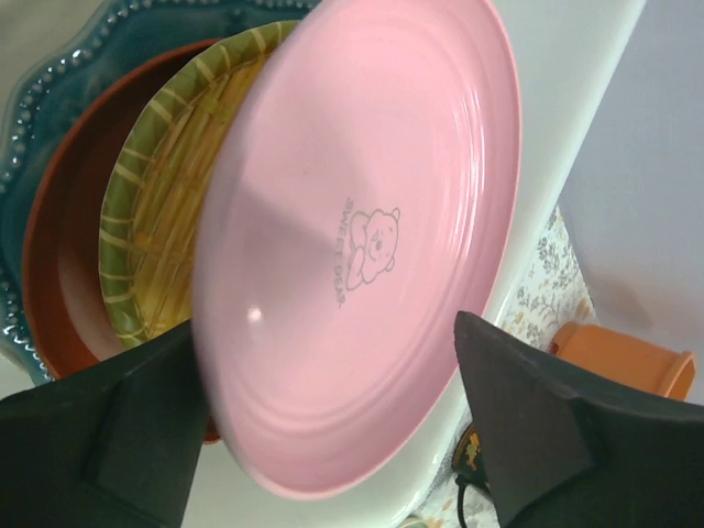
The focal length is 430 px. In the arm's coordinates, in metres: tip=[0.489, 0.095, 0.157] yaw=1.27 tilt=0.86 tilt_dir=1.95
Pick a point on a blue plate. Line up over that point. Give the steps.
Blue plate: at (125, 33)
Where the gripper would land: (326, 312)
Offset right in the image ≈ -0.039 m
Offset up in the image ≈ 0.091 m
Image right, in the arm's axes = (cos(yaw), sin(yaw)) = (cos(1.27), sin(1.27)) = (0.296, 0.955)
Image up, in the arm's axes = (-sin(yaw), cos(yaw)) = (-0.955, 0.296)
Move = offset right × image right + offset up × image up = -0.039 × (0.296, 0.955) + 0.091 × (-0.955, 0.296) = (-0.098, -0.010) m
New position = tip + move = (0.489, 0.095) + (-0.098, -0.010) = (0.391, 0.085) m
Distance to move = √((-0.098)² + (-0.010)²) = 0.099 m
Lined up before moving (within 0.02 m)? 0.099 ≥ 0.02, so no
